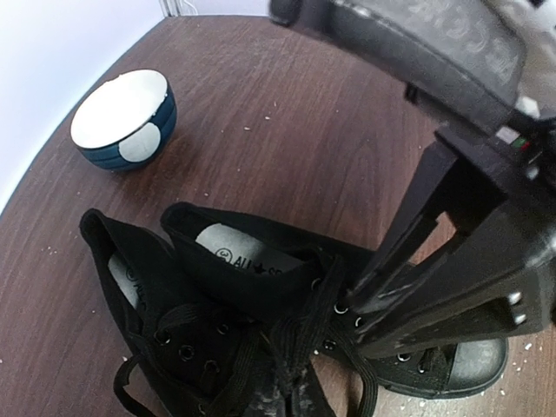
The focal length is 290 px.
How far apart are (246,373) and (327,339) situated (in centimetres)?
5.0

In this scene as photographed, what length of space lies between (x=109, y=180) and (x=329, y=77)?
280 millimetres

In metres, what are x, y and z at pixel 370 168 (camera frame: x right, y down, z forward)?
(0.079, -0.045, 0.262)

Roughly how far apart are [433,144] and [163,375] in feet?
0.563

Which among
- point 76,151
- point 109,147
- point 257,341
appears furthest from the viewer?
point 76,151

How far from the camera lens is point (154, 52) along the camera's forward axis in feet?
1.282

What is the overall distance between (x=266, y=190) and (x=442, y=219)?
0.526 ft

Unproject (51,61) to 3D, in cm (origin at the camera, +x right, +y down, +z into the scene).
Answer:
(-35.4, -23.6, 30.0)

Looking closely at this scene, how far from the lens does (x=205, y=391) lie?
0.137 meters

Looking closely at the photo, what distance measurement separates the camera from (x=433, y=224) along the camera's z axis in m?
0.102

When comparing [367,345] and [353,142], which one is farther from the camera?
[353,142]

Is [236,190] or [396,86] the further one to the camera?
[396,86]

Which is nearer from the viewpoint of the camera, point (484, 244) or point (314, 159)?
point (484, 244)

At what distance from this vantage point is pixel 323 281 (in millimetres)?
148

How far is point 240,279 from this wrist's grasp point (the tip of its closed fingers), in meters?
0.076

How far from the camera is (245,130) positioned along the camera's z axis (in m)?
0.291

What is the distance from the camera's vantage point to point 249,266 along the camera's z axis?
0.674 ft

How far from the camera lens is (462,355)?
0.146 meters

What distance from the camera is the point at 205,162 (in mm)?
275

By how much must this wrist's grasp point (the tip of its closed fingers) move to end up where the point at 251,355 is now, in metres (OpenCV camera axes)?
(-0.021, 0.028, 0.065)

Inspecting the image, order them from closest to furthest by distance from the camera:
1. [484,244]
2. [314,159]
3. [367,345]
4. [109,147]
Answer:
[484,244]
[367,345]
[109,147]
[314,159]

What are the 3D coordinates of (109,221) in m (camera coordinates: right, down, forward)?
(-0.121, 0.003, 0.175)

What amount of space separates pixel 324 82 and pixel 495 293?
31.7 centimetres

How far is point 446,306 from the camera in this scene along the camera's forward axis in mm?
74

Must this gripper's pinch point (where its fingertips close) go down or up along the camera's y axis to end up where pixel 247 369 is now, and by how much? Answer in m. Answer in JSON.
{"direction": "down", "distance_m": 0.033}

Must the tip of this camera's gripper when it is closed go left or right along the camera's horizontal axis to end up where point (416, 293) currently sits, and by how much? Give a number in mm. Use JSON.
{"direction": "right", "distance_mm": 41}

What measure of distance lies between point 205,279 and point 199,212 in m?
0.041
